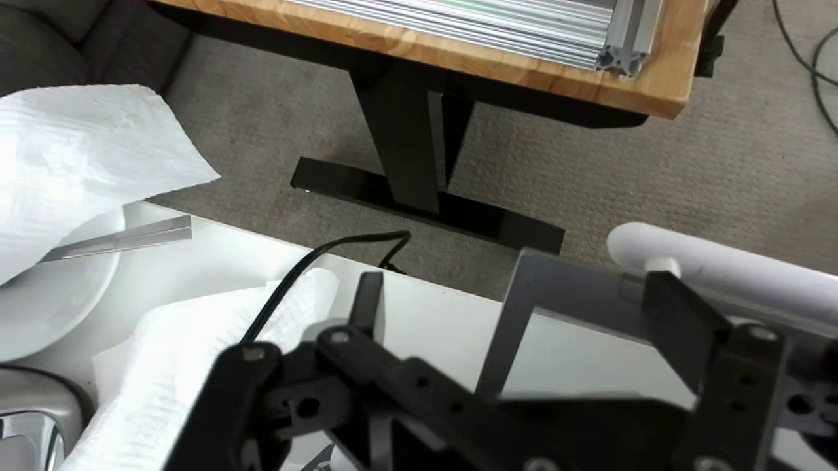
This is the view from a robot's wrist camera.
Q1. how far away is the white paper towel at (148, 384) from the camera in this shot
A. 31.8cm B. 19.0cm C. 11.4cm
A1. A

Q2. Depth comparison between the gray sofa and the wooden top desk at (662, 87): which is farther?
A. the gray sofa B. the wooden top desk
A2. A

